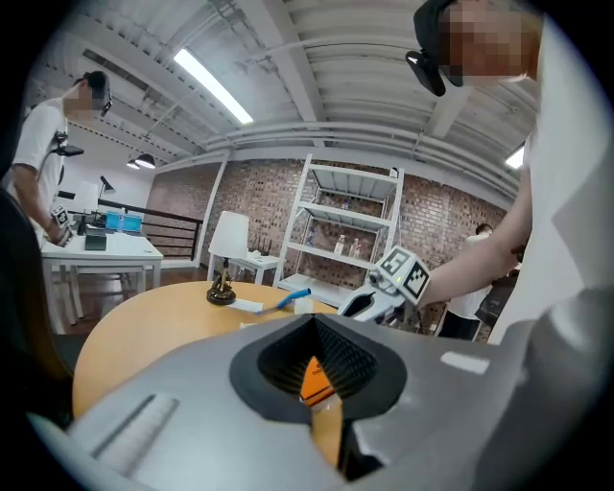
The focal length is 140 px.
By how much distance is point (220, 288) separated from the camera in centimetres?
48.8

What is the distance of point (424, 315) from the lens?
157.9 cm

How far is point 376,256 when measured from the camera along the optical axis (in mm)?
1712

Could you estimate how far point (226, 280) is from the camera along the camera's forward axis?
0.52 m
